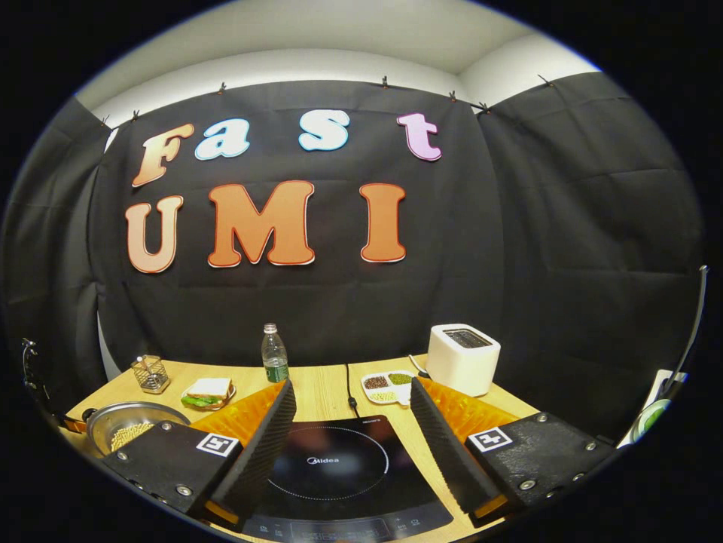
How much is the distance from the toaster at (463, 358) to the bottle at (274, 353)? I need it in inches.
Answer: roughly 16.9 in
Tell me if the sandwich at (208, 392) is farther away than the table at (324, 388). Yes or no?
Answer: no
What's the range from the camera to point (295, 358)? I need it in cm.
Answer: roughly 77.5 cm
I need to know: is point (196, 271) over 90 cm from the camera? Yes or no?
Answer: no
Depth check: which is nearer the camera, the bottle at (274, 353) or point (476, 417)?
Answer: point (476, 417)
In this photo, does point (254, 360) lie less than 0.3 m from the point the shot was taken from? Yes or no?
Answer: no
